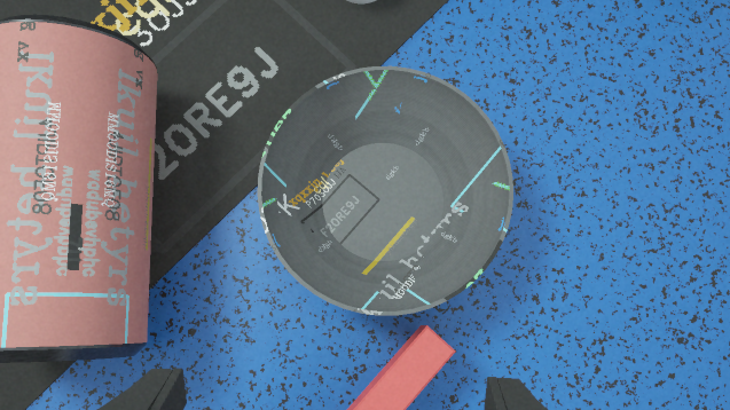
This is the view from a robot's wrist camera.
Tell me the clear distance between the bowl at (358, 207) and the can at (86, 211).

4.3 centimeters

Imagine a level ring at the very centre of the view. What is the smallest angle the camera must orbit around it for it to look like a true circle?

12 degrees

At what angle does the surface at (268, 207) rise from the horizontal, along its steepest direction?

57 degrees

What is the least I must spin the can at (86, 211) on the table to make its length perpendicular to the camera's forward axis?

89 degrees

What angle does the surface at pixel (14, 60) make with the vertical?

86 degrees

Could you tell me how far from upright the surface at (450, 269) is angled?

39 degrees

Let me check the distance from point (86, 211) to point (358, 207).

10.8 centimeters

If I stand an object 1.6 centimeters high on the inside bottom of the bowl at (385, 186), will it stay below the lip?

yes

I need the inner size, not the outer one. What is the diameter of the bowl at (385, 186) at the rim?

9.8 centimeters

